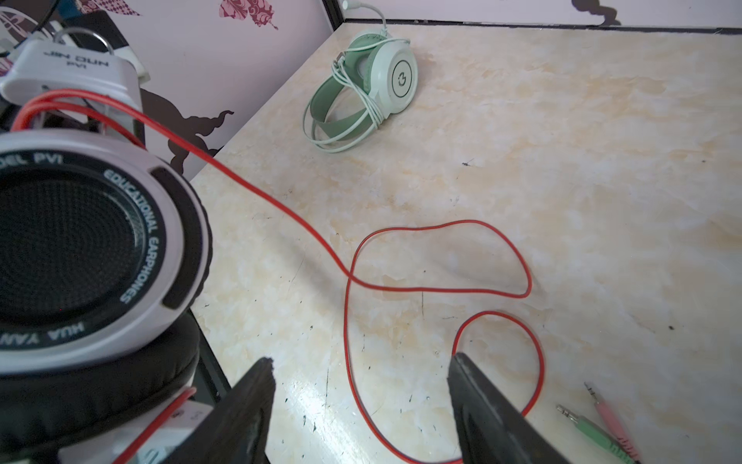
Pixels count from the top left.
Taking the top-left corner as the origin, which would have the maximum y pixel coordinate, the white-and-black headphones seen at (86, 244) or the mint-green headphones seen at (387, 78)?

the white-and-black headphones

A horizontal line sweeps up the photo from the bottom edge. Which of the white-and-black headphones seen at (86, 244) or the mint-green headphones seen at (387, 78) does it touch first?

the white-and-black headphones

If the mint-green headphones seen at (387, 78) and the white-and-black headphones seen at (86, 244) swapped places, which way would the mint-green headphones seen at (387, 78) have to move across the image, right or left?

left

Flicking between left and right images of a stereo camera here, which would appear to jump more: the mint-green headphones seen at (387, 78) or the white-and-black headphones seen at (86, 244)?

the white-and-black headphones

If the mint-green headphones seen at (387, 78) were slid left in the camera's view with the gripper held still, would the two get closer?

yes

